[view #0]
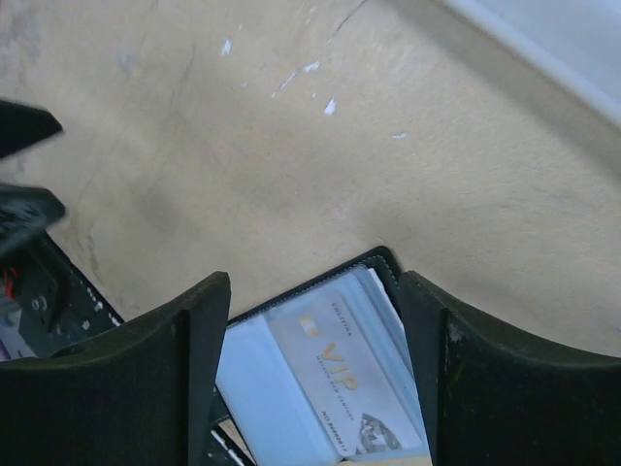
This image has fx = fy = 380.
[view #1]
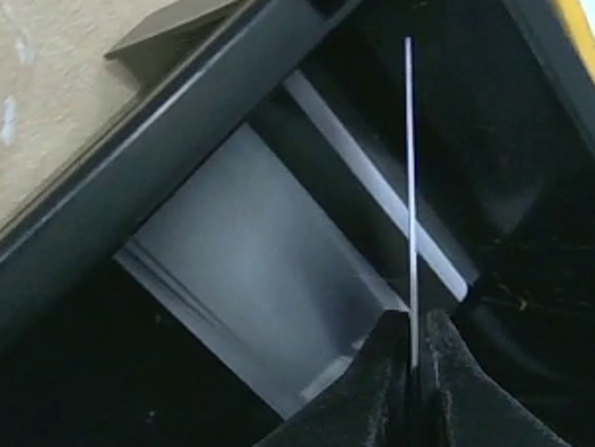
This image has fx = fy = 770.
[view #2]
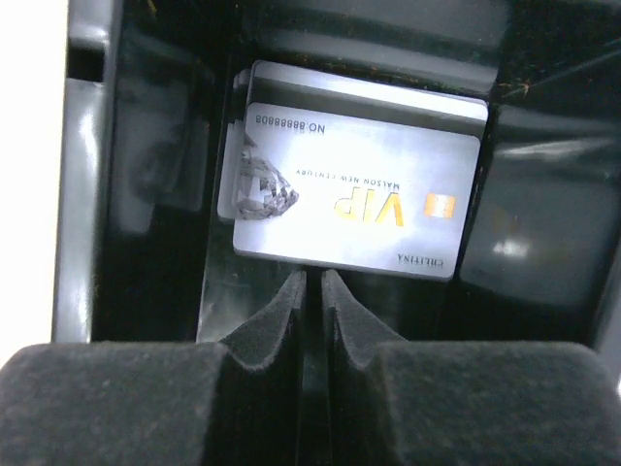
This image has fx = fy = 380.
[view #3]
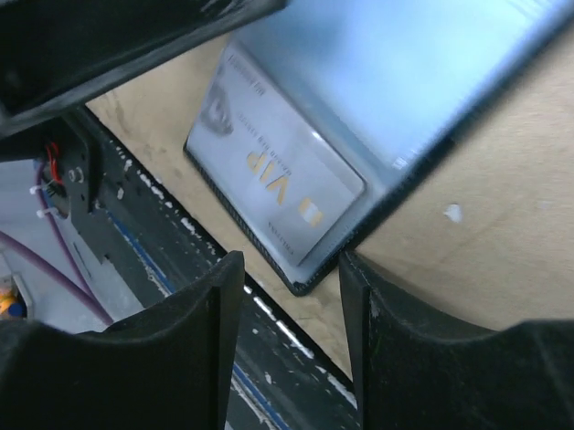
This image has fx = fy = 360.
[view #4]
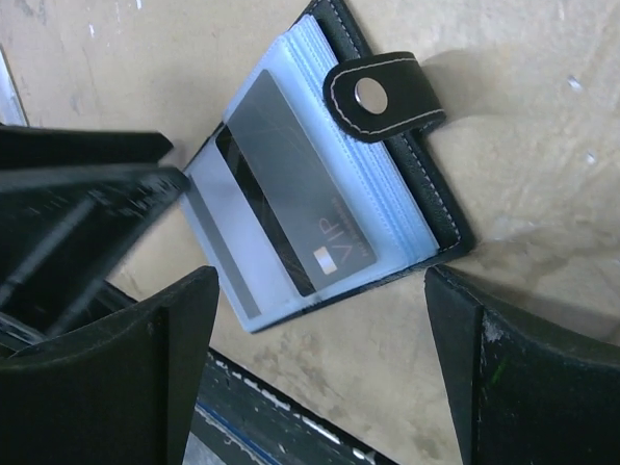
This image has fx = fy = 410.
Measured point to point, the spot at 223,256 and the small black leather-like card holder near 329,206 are 3.5 inches apart.
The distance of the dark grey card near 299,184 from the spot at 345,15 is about 2.5 inches.
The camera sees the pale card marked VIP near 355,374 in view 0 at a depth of 7.6 inches.
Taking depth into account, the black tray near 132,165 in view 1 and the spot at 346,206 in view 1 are 3.7 inches apart.
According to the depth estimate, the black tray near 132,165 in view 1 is 3.6 inches from the camera.
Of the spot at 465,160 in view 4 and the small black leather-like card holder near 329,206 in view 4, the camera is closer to the spot at 465,160 in view 4.
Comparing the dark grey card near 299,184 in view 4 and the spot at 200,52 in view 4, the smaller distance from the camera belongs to the dark grey card near 299,184 in view 4.
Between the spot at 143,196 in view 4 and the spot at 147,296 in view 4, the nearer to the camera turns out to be the spot at 143,196 in view 4.
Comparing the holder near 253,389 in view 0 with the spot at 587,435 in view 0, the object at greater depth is the holder near 253,389 in view 0.
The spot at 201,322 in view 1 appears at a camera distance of 6.8 inches.
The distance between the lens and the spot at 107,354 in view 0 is 2.8 inches.
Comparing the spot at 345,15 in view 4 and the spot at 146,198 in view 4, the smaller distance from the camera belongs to the spot at 345,15 in view 4.
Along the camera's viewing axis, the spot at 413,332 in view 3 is 2.6 inches out.
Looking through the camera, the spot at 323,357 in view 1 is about 7.4 inches away.
